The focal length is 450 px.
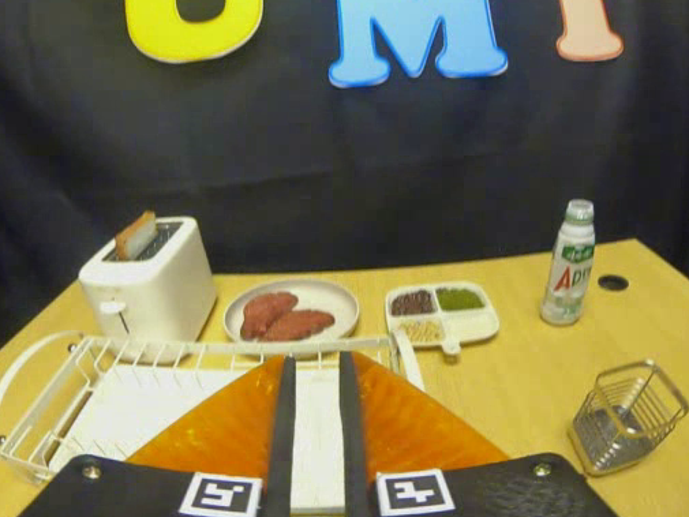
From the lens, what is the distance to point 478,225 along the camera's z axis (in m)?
0.90

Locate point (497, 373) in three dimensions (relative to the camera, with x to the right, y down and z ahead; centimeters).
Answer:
(18.9, 17.0, 52.2)

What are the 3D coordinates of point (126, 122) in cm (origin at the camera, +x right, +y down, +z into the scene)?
(-42.1, -28.8, 74.8)

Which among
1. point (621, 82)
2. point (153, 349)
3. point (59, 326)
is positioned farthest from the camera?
point (621, 82)

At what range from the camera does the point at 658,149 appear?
2.797 ft

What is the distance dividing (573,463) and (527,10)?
885 mm

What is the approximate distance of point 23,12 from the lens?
61.7 cm

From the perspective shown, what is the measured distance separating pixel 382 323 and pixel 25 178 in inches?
31.49

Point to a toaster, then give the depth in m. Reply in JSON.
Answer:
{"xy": [149, 276], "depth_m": 0.500}

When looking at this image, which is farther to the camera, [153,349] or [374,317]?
[374,317]

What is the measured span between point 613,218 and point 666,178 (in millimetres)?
204

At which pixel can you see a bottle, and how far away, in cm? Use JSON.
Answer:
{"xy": [570, 263], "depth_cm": 53.4}

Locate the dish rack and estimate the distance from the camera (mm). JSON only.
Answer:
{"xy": [78, 386], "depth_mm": 485}

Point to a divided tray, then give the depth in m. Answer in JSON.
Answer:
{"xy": [442, 310], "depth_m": 0.643}

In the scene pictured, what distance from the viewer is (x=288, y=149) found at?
2.626 ft

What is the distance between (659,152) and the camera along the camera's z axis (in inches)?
33.68

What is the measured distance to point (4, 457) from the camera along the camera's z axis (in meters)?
0.29

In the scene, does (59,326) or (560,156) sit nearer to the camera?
(59,326)

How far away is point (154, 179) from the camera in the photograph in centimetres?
80.1

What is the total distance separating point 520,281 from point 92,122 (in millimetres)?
866

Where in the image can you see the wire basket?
[629, 416]

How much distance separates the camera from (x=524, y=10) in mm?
712
